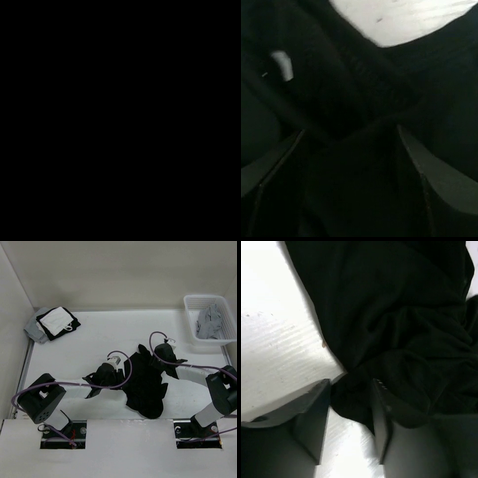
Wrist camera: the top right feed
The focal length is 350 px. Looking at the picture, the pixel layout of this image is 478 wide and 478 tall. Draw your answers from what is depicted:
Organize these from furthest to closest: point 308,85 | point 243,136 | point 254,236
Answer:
point 243,136 → point 308,85 → point 254,236

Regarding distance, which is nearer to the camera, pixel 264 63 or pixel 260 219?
pixel 260 219

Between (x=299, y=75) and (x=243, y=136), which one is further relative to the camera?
(x=243, y=136)

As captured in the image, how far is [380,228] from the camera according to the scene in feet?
0.567

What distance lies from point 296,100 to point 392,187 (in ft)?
0.210

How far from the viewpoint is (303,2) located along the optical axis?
0.161m

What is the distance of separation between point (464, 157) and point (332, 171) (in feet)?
0.202

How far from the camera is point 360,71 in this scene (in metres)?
0.160

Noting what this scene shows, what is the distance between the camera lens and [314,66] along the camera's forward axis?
16.4 centimetres

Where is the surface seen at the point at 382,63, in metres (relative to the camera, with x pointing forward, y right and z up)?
(0.156, 0.011, 0.025)

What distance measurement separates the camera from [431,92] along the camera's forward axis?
154mm

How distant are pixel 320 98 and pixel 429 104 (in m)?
0.052

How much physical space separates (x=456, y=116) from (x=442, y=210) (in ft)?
0.294

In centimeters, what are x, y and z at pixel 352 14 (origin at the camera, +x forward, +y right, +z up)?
(16.6, -0.3, 5.1)

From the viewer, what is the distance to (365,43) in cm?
15.9

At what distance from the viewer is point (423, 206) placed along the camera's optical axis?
0.295 ft

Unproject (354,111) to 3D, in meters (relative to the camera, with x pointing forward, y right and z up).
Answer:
(0.163, -0.002, 0.003)

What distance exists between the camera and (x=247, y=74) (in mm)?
179

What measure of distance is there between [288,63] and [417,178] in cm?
10.4

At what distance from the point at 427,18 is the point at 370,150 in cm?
6.6

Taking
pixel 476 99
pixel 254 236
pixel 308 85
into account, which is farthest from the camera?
pixel 308 85

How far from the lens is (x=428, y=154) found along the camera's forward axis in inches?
4.43

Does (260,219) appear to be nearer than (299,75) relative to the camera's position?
Yes
